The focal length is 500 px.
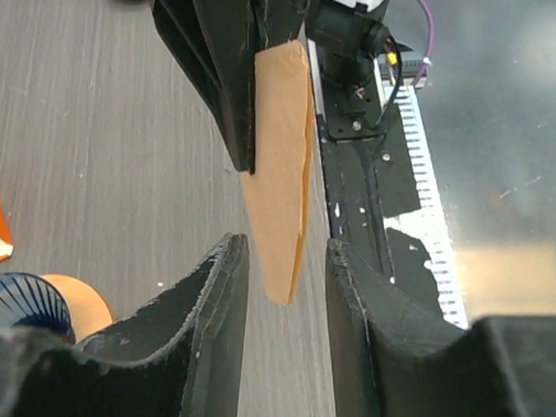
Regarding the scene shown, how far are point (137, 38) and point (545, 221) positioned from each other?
57.3cm

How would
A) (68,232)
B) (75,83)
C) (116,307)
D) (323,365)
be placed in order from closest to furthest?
(323,365), (116,307), (68,232), (75,83)

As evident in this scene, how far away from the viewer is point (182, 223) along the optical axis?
581 mm

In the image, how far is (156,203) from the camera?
1.945ft

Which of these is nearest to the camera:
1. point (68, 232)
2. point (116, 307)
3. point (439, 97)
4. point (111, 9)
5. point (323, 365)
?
point (323, 365)

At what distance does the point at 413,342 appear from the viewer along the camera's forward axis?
7.1 cm

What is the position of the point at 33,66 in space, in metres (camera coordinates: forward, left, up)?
(0.679, 0.332, 0.193)

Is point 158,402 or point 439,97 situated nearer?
point 158,402

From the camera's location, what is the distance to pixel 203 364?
0.244ft

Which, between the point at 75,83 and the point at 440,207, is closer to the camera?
the point at 440,207

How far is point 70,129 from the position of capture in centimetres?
63.8

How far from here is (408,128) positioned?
61.0 centimetres

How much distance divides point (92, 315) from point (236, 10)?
0.313 metres

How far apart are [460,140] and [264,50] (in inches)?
18.89

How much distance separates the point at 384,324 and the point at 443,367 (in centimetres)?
3.8

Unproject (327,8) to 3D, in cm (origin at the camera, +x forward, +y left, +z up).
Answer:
(50.8, -5.1, 20.8)

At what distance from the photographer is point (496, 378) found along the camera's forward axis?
1.35 inches

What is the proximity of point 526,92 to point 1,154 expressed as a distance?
0.667 m

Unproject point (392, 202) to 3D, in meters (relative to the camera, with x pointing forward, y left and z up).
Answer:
(0.574, -0.132, 0.008)

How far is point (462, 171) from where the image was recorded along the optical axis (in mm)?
585

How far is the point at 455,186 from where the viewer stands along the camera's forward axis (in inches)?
22.73

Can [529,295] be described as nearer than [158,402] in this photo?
No

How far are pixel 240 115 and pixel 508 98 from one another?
1.741 ft
